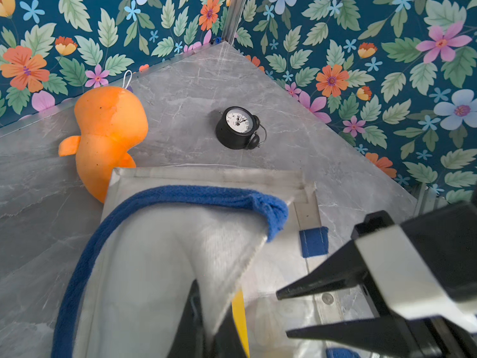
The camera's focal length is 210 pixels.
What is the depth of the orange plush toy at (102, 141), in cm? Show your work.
Real size ≈ 17.1 cm
Opposite edges: (85, 186), (124, 88)
Size in pixels = √((124 - 85)² + (186 - 88)²) = 105 px
Depth = focal length · real size / size in pixels = 210 · 17.1 / 105 = 34.2 cm
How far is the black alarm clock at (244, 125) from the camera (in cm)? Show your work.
Real size ≈ 9.0 cm
Opposite edges: (232, 148), (251, 113)
Size in pixels = √((251 - 232)² + (148 - 113)²) = 40 px
Depth = focal length · real size / size in pixels = 210 · 9.0 / 40 = 47.2 cm
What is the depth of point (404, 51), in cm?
46.6
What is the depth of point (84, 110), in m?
0.355
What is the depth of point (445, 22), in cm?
40.8
